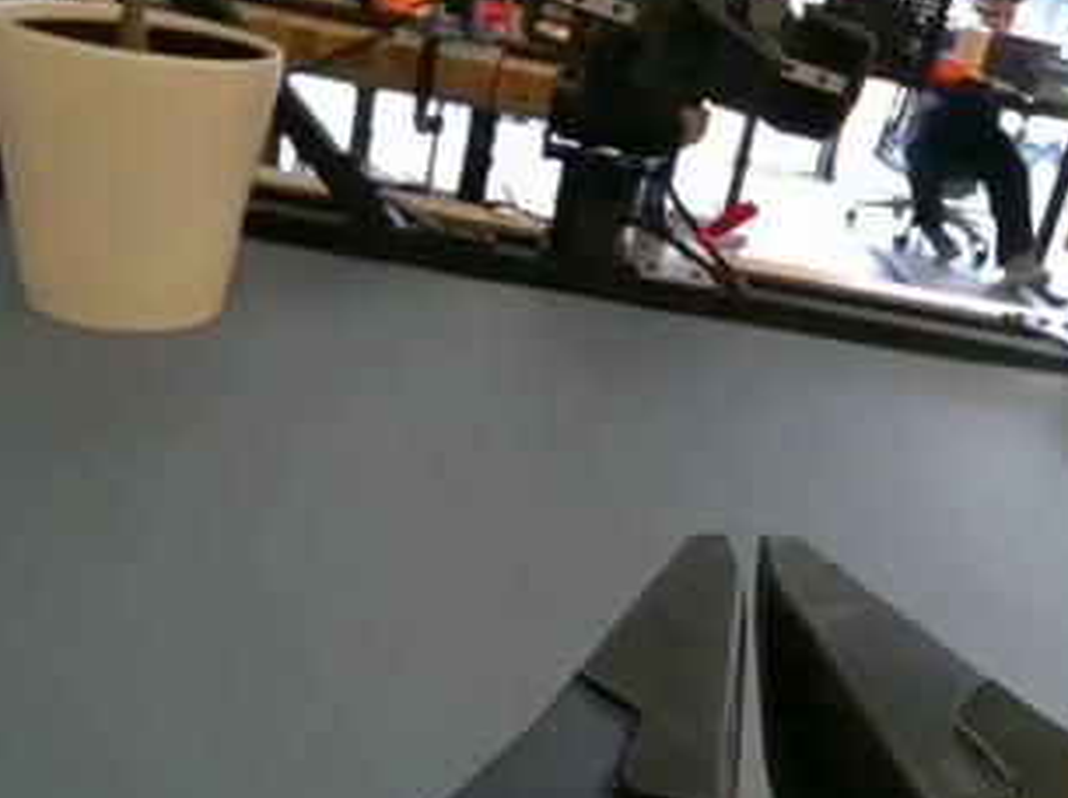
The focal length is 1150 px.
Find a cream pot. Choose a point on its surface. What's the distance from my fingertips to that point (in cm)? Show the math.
Where the fingertips would meet: at (776, 607), depth ≈ 10.9 cm
Cream pot: at (138, 159), depth ≈ 52.2 cm
Forward = object depth - fingertip depth = 52.2 - 10.9 = 41.3 cm
Right of the fingertips ≈ -25.1 cm
Down from the fingertips ≈ -13.4 cm
Distance = sqrt(forward^2 + right^2 + down^2) = sqrt(41.3^2 + (-25.1)^2 + (-13.4)^2) = 50.2 cm
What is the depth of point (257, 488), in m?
0.445
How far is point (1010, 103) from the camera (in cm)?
416.2
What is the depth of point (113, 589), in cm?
36.5
